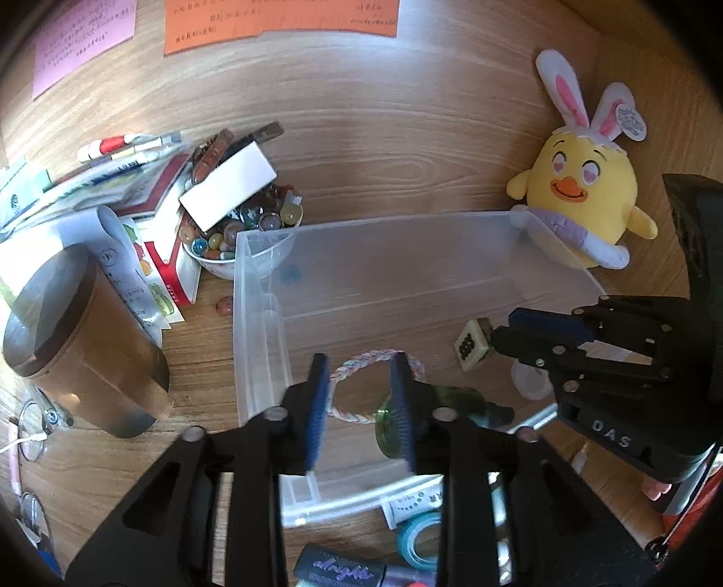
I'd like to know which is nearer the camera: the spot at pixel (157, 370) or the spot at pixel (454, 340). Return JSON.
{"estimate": "spot at pixel (157, 370)"}
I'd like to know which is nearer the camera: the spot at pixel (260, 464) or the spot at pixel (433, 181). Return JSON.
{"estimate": "spot at pixel (260, 464)"}
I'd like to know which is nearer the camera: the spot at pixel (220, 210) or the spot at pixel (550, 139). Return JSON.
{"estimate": "spot at pixel (220, 210)"}
